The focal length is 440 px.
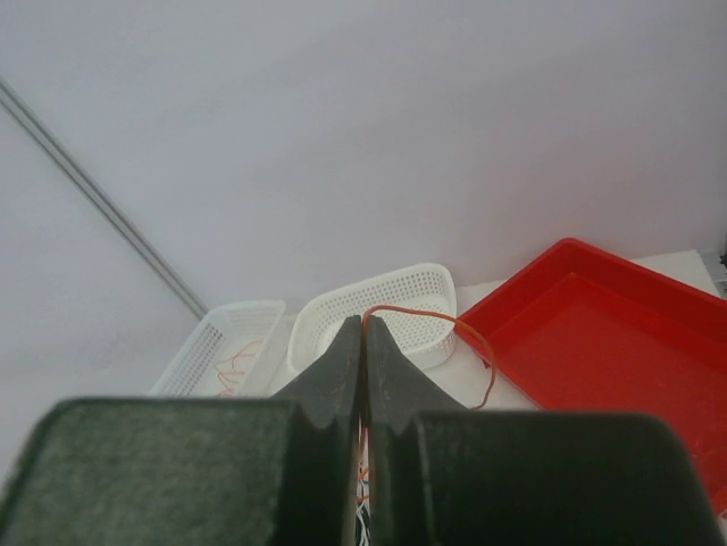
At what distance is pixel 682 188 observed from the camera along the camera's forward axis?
0.734 meters

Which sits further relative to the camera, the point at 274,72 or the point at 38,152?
the point at 38,152

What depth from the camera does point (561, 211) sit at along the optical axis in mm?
808

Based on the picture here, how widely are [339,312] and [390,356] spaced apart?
92.9cm

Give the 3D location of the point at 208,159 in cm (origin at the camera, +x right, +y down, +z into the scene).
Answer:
(-31.3, -23.8, 88.4)

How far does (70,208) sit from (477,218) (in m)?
0.869

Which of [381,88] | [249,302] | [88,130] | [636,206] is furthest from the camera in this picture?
[249,302]

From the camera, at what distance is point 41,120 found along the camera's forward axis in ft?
2.945

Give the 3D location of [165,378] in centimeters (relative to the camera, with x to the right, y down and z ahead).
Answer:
(-45.8, 22.8, 101.1)

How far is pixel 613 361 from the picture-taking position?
697mm

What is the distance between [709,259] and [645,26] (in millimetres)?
440

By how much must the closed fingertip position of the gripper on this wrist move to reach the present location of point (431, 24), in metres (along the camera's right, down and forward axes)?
(0.098, -0.390, 0.495)

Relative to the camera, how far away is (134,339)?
104.8cm

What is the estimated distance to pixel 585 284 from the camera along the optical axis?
0.834m

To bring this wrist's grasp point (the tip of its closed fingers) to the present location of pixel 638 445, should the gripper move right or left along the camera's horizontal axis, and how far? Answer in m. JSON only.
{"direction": "right", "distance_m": 0.022}

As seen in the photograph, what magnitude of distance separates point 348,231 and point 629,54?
1.849ft

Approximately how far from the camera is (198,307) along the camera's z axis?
1.213 m

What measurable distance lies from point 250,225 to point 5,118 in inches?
20.23

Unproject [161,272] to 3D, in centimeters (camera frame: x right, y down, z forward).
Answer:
(-52.1, -1.6, 113.2)

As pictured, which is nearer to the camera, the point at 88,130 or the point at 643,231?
the point at 643,231

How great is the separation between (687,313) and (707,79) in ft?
1.112

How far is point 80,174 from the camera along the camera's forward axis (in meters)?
0.969

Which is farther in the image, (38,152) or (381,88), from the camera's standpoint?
(38,152)

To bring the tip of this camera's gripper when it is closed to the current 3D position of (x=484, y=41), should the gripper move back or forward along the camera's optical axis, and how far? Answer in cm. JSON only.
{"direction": "forward", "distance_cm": 49.6}

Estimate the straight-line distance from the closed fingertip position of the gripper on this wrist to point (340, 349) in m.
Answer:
0.039

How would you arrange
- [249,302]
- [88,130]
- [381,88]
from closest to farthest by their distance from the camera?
[381,88], [88,130], [249,302]

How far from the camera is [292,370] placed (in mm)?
887
